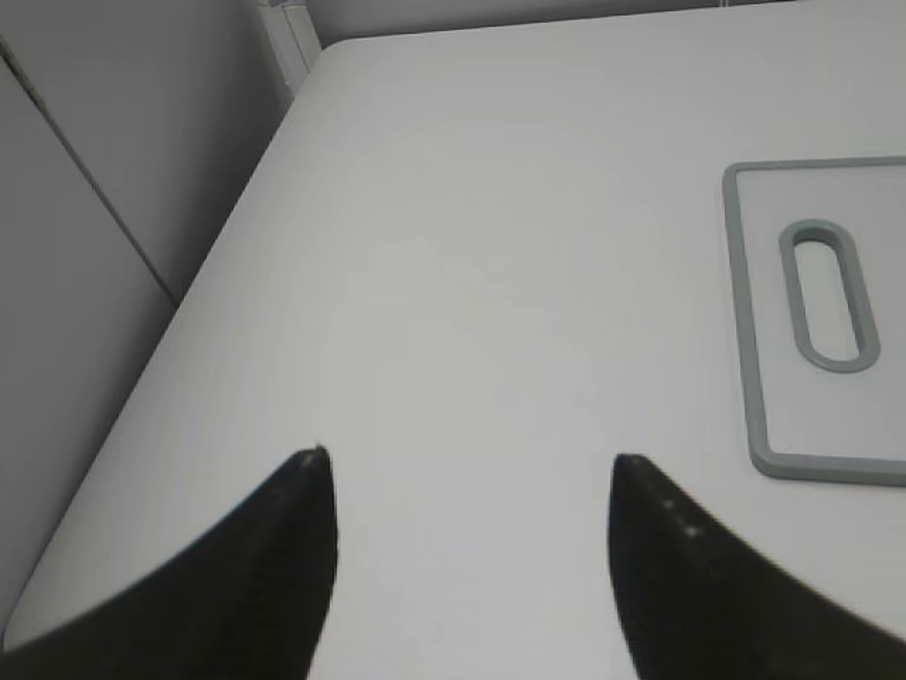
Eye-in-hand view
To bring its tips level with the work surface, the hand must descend 21.6 centimetres.
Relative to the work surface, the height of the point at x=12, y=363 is 8.0 centimetres.
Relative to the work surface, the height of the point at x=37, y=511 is 1.9 centimetres.
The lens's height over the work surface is 32.7 centimetres.
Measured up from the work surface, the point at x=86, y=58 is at 14.5 centimetres.
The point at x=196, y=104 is 5.5 centimetres above the work surface.
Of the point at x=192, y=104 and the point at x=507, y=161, the point at x=192, y=104 is higher.
